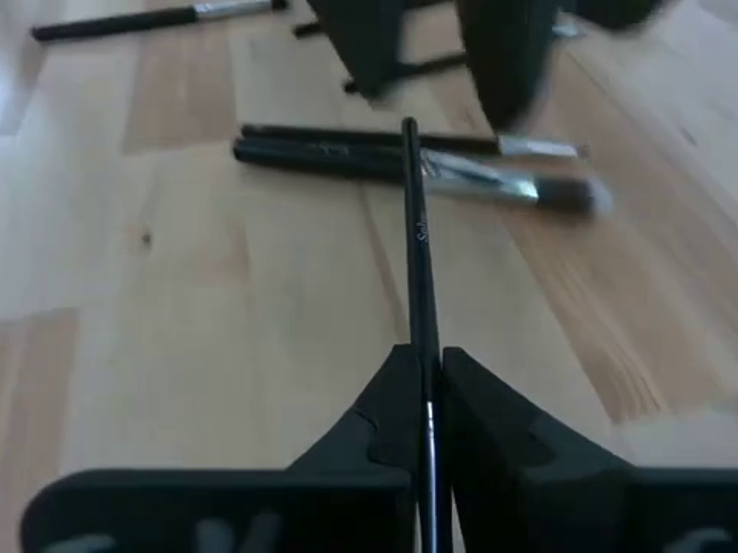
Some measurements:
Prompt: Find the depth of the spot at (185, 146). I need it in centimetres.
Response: 19.9 centimetres

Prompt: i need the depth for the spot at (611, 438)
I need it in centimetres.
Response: 12.1 centimetres

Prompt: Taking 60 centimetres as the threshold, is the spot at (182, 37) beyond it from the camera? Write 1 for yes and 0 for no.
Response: 0

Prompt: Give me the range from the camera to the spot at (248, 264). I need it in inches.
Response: 6.3 inches

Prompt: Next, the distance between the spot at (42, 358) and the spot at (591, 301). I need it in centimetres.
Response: 15.8 centimetres

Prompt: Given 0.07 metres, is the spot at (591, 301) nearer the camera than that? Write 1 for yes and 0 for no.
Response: 0

